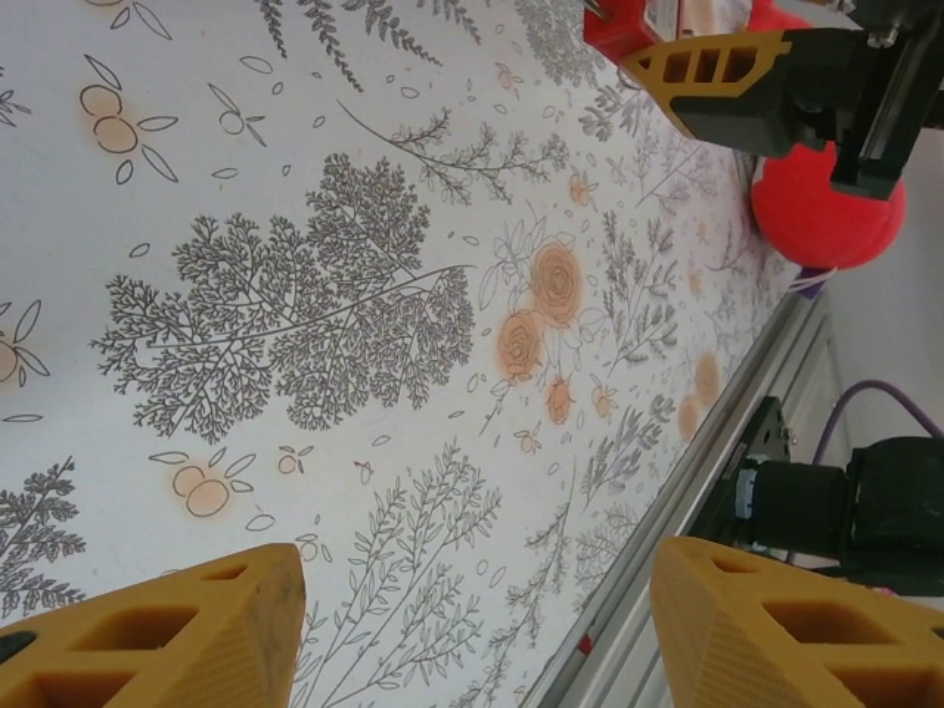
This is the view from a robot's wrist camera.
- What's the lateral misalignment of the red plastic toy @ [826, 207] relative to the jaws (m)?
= 0.258 right
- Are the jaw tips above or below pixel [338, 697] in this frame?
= above
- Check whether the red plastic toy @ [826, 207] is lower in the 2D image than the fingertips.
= no
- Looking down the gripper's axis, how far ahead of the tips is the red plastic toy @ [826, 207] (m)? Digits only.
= 0.359
